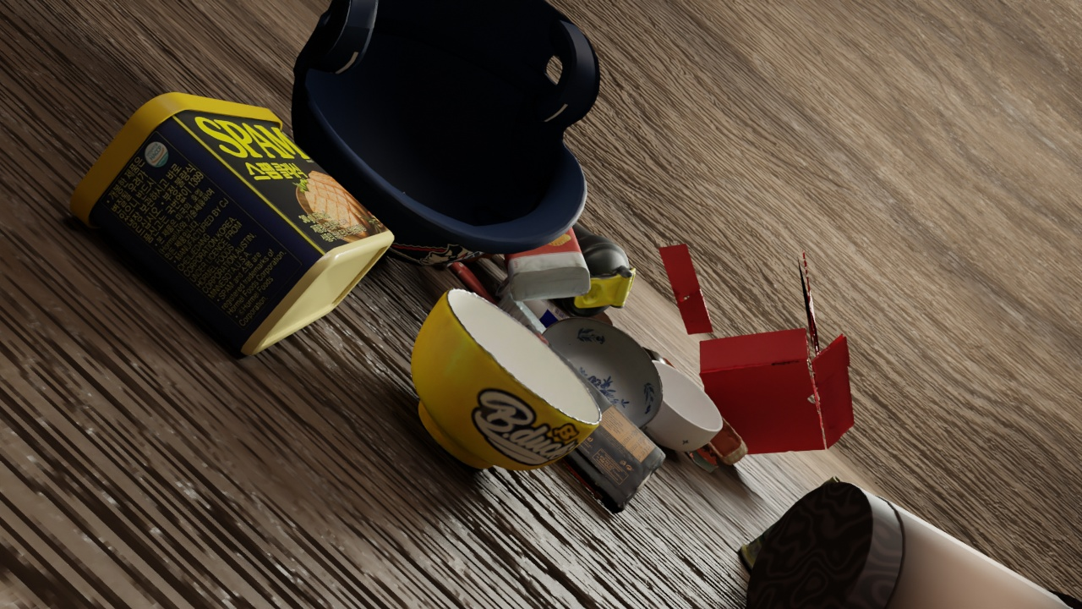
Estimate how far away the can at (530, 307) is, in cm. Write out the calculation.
Opposite edges: (504, 279), (569, 317)
Real span ≈ 8.3 cm
Apparent span = sqrt((569 - 504)^2 + (317 - 279)^2) = 75 px
Focal length ≈ 780 px
Depth = focal length * real span / apparent span = 780 * 8.3 / 75 = 86.3 cm
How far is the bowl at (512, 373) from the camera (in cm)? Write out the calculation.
Opposite edges: (429, 312), (575, 447)
Real span ≈ 11.7 cm
Apparent span = sqrt((575 - 429)^2 + (447 - 312)^2) = 199 px
Depth = focal length * real span / apparent span = 780 * 11.7 / 199 = 45.9 cm
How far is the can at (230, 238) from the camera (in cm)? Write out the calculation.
Opposite edges: (125, 122), (340, 302)
Real span ≈ 14.7 cm
Apparent span = sqrt((340 - 125)^2 + (302 - 122)^2) = 280 px
Depth = focal length * real span / apparent span = 780 * 14.7 / 280 = 41.0 cm
